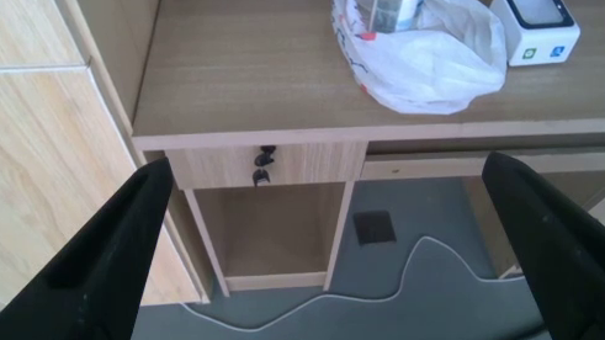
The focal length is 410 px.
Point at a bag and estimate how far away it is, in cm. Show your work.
Pixel: (426, 68)
Edge pixels: (332, 13), (505, 75)
Size in the image = sqrt((505 - 332)^2 + (75 - 13)^2) = 184 px
Physical size: about 23.1 cm
Distance from the camera = focal length * physical size / size in the image = 410 * 23.1 / 184 = 51.5 cm
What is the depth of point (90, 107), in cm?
46.0
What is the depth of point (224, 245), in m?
1.006
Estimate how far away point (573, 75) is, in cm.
58.2
